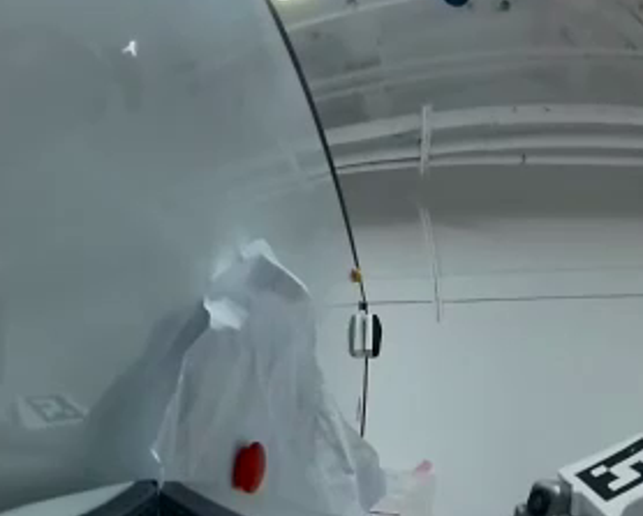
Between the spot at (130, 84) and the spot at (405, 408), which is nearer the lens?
the spot at (130, 84)

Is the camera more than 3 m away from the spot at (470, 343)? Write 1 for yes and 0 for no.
0

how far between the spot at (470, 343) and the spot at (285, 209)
1.71 m

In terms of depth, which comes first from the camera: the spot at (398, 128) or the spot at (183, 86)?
the spot at (183, 86)

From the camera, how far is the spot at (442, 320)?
1.88 m

